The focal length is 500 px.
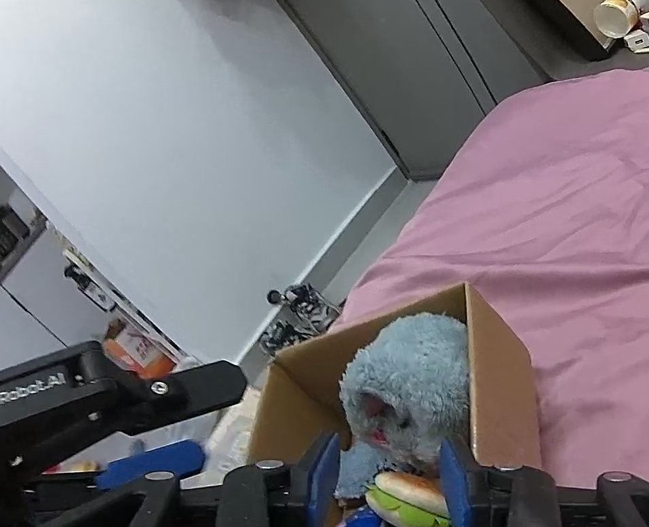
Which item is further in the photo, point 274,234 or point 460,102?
point 274,234

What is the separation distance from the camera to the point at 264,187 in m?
1.49

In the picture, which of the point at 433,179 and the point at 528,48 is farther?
the point at 433,179

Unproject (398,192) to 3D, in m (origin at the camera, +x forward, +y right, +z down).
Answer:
(1.739, 0.252, -0.248)

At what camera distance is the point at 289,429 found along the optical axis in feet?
1.07

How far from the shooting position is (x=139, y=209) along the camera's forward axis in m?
1.30

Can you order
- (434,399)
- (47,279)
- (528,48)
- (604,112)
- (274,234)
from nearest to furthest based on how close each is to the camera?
(434,399)
(604,112)
(528,48)
(274,234)
(47,279)

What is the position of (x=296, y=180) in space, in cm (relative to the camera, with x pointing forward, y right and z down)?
(154.4, -8.7, -25.5)

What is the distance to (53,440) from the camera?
135 mm

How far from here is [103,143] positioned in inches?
48.26

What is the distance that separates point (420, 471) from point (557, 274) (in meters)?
0.18

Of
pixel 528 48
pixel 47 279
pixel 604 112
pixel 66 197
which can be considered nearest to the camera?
pixel 604 112

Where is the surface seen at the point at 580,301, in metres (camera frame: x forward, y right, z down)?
(0.323, 0.178, 0.023)

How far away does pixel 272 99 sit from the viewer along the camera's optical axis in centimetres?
148.2

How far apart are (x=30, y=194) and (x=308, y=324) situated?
84.6cm

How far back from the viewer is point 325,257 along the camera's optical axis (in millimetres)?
1584

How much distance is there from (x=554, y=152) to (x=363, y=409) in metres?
0.35

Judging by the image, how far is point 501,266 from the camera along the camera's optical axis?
1.263 ft

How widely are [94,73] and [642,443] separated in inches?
54.53

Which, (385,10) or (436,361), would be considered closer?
(436,361)

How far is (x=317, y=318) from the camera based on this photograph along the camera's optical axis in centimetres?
131.6

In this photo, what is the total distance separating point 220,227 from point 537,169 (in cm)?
108.5

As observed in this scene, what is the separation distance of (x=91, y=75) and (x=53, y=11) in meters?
0.23
